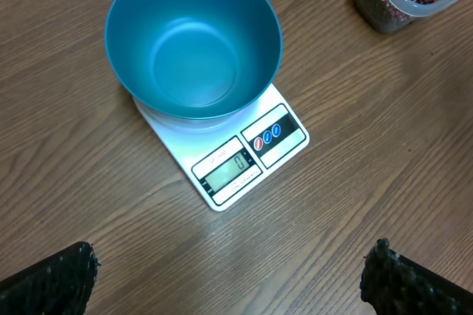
gripper tip distance to the white scale located at (229, 150): 24 centimeters
Euclidean distance to the blue bowl located at (194, 48) from fingertips: 29 centimeters
